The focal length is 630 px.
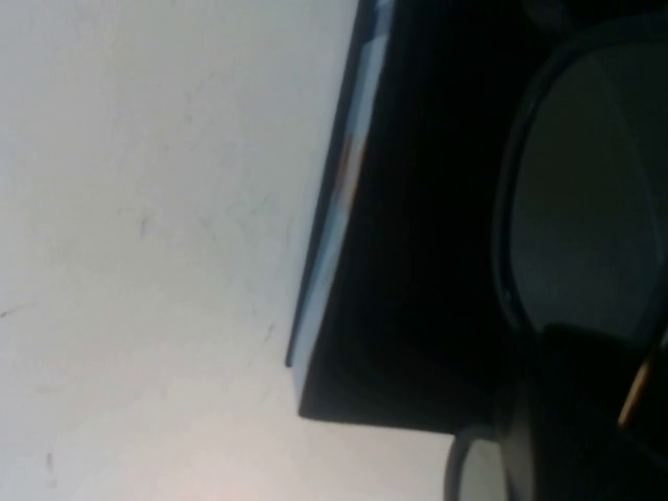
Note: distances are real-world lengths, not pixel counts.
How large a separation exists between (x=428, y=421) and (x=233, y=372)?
0.063 metres

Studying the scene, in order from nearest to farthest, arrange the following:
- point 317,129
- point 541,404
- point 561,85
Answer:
point 541,404
point 561,85
point 317,129

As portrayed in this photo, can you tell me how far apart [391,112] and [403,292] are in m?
0.046

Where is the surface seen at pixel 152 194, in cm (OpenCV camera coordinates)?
(-5.1, -2.0, 18.2)

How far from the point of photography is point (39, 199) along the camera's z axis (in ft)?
0.585

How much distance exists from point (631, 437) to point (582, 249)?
85 mm

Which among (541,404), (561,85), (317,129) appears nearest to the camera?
(541,404)

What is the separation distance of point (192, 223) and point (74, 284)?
0.038m

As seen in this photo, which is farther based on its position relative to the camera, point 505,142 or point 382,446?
point 382,446

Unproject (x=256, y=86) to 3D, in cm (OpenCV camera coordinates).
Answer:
(-2.1, -5.0, 17.7)

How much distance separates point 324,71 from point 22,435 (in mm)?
142

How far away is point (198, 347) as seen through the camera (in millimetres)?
195

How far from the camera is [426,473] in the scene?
217mm

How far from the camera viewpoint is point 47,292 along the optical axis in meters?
0.185

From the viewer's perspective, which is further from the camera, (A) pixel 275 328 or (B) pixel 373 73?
(A) pixel 275 328

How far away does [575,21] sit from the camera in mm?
145

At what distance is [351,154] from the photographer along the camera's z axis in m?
0.166

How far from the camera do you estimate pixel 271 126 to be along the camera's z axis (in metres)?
0.181

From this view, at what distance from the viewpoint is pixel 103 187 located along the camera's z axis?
0.180m

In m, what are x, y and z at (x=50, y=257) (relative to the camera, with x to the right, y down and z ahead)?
(-0.081, -0.002, 0.183)

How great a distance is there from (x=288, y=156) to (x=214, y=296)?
48 millimetres

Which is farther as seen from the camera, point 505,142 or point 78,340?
point 78,340

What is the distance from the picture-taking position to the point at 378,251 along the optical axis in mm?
161
